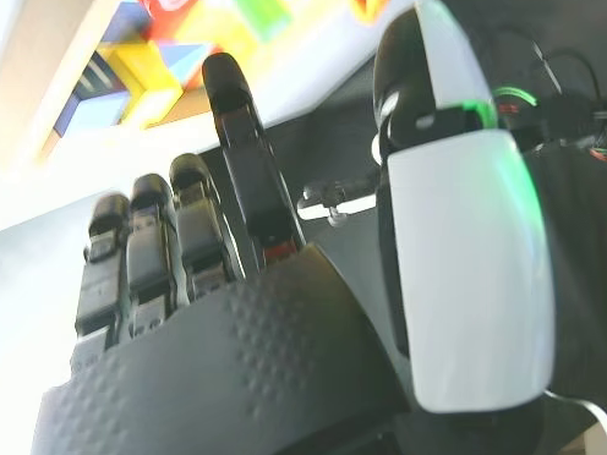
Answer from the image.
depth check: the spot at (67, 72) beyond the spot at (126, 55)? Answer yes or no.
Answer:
no
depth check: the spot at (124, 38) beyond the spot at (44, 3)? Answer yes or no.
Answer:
yes
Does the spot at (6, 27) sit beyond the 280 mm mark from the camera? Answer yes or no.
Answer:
no
